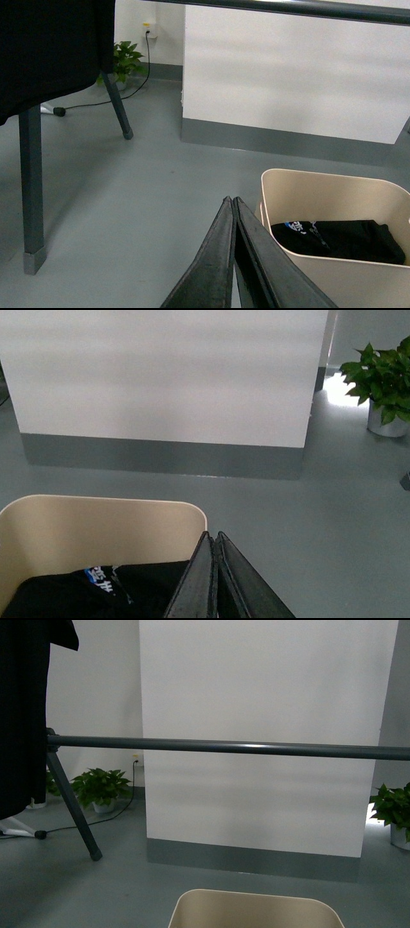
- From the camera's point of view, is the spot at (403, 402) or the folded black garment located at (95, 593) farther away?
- the spot at (403, 402)
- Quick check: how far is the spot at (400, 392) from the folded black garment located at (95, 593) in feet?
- around 4 ft
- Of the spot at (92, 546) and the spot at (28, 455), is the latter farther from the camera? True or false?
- true
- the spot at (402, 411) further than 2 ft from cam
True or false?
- true
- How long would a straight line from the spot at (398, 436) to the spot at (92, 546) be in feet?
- around 4 ft
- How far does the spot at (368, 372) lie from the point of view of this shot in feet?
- around 4 ft
